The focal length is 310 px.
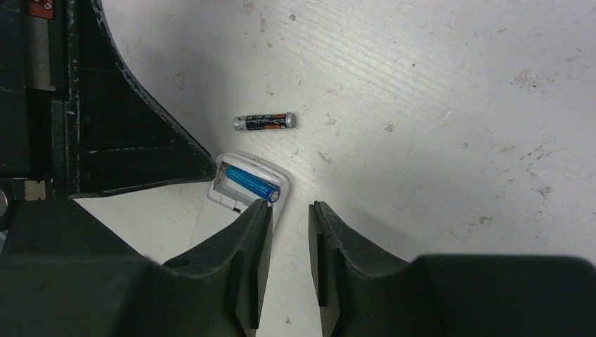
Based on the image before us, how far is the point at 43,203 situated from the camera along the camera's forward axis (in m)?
0.28

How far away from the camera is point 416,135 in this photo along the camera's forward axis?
183mm

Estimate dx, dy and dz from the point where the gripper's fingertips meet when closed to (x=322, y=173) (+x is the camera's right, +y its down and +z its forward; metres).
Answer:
(0.020, -0.014, 0.054)

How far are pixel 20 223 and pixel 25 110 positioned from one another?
25.1 centimetres

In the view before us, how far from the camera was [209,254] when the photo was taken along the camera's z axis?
80 millimetres

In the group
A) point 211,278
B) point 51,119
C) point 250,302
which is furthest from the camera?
point 51,119

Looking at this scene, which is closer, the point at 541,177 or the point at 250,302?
the point at 250,302

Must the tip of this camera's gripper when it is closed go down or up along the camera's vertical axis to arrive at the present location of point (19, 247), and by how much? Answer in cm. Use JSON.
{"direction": "down", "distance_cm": 6.1}

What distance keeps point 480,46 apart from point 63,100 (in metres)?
0.21

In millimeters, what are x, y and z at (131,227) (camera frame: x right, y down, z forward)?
(-139, 51, 256)

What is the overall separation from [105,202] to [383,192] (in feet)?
0.76

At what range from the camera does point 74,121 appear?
13.5 cm

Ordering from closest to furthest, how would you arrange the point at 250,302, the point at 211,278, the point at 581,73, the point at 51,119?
the point at 211,278
the point at 250,302
the point at 51,119
the point at 581,73

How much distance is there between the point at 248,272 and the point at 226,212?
130 mm

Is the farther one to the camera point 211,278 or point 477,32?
point 477,32

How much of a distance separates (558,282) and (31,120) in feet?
0.56

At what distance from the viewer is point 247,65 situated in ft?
0.69

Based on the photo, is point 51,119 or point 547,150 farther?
point 547,150

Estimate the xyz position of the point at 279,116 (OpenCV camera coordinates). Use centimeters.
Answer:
(-1.1, -3.3, 19.7)

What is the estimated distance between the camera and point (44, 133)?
135 millimetres

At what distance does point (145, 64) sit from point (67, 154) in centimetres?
11.9

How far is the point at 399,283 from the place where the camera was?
0.04 m

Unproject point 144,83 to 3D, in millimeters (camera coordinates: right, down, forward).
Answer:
(-117, -65, 235)

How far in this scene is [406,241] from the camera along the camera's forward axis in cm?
19.3

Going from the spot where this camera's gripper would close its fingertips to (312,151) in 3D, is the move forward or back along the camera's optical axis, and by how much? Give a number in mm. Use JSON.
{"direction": "forward", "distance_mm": 54}

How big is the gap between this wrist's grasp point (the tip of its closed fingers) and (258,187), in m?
0.05

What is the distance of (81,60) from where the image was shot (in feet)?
0.44
